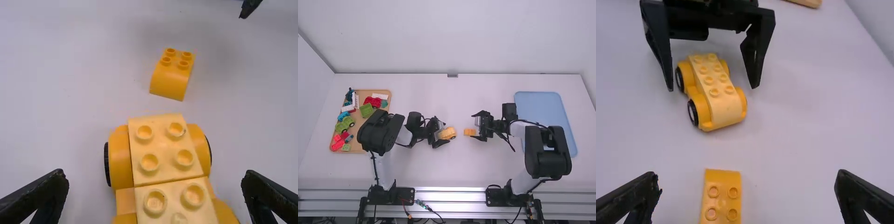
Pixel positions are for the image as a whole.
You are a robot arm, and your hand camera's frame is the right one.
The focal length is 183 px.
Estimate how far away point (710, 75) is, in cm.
19.1
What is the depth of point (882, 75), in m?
0.378
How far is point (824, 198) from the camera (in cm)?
19.4
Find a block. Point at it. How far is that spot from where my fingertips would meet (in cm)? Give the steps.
Where the fingertips would meet: at (746, 181), depth ≈ 9.5 cm
Block: at (720, 196), depth ≈ 14.7 cm
Forward = object depth - fingertip depth = 14.7 - 9.5 = 5.2 cm
Right of the fingertips ≈ -2.1 cm
Down from the fingertips ≈ 3.1 cm
Distance = √(forward² + right² + down²) = √(5.2² + (-2.1)² + 3.1²) = 6.4 cm
